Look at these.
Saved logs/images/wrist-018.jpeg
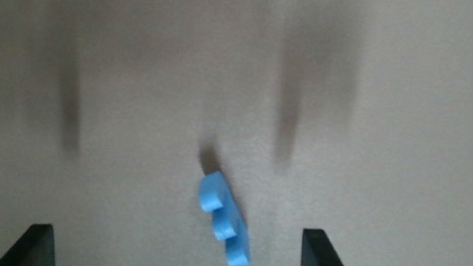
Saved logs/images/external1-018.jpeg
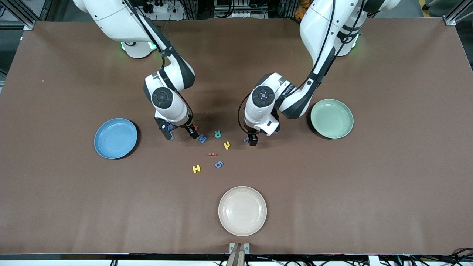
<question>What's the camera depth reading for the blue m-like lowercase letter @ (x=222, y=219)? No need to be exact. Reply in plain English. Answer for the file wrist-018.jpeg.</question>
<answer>7 in, roughly.</answer>
